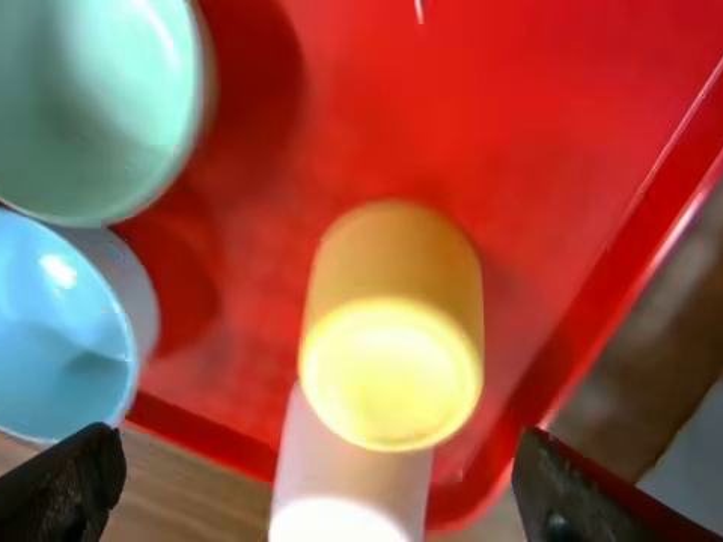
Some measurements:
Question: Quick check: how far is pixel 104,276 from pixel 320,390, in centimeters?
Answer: 12.3cm.

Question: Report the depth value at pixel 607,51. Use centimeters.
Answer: 20.0cm.

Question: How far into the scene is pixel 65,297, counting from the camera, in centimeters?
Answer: 25.8cm.

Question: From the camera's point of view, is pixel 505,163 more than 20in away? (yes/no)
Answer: No.

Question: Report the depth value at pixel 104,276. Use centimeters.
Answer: 21.6cm.

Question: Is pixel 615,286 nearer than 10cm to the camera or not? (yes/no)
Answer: No.

